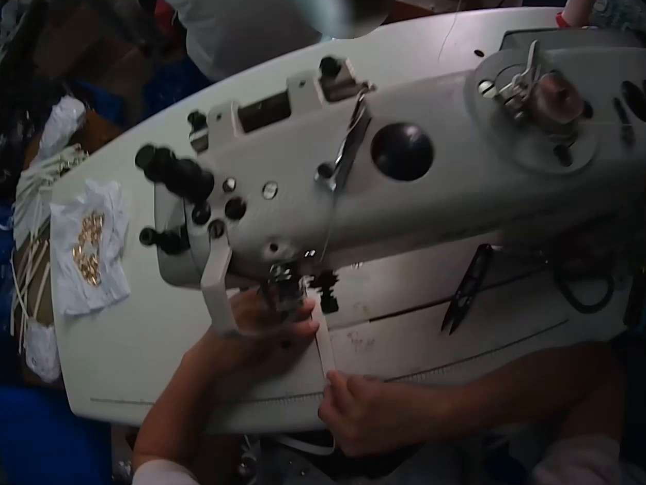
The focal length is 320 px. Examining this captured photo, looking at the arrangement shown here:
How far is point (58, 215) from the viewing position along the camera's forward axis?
0.424m

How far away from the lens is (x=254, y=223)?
5.80 inches

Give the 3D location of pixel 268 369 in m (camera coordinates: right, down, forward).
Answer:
(-0.062, 0.152, 0.353)

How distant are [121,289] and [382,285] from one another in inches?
15.24

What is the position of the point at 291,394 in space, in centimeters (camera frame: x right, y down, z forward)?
(-3.4, 18.0, 34.4)

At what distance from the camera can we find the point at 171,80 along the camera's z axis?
1149 millimetres

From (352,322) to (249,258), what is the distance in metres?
0.226

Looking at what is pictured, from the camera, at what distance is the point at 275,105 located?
0.170 metres

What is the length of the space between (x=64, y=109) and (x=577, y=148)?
50.33 inches

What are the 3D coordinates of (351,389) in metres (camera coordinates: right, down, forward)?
(0.029, 0.141, 0.282)

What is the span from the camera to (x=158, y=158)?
0.121m

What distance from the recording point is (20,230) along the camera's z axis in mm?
774

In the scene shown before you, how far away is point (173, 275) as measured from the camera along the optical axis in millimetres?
159

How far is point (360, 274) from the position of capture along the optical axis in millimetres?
351

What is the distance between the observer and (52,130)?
74.4 centimetres
